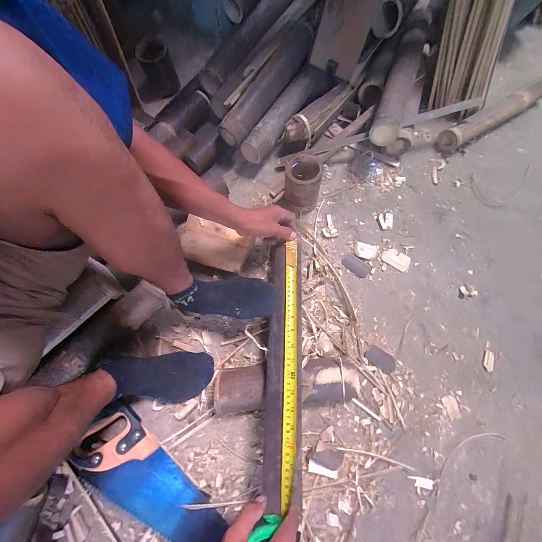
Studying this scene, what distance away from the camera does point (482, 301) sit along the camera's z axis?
54.8cm

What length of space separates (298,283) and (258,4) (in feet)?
2.047

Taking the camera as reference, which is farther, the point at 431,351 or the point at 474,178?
the point at 474,178

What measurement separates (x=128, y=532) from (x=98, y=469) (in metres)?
0.141

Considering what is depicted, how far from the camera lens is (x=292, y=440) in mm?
375

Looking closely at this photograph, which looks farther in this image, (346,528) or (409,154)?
(409,154)

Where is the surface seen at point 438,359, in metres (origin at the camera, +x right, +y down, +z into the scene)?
(0.369, 0.195, 0.516)

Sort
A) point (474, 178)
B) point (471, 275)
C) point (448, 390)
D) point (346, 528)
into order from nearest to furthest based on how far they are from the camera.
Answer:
point (346, 528), point (448, 390), point (471, 275), point (474, 178)

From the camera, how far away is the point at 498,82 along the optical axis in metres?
0.741

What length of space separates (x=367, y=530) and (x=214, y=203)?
25.96 inches

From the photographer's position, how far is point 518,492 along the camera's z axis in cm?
43.6

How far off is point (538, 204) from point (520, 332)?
34.9 centimetres

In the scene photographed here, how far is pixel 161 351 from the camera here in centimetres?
52.8

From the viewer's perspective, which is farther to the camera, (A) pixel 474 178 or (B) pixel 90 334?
(A) pixel 474 178

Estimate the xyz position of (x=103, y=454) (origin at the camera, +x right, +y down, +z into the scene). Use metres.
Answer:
(-0.311, 0.341, 0.436)

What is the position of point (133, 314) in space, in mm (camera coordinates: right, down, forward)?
(-294, 93, 501)

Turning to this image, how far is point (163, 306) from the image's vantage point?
0.547 meters

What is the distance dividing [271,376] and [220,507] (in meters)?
0.268

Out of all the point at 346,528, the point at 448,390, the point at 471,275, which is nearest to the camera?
the point at 346,528

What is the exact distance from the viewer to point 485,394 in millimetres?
491

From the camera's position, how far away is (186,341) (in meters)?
0.534

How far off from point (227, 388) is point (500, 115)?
976 mm

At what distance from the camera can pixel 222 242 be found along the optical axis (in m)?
0.554
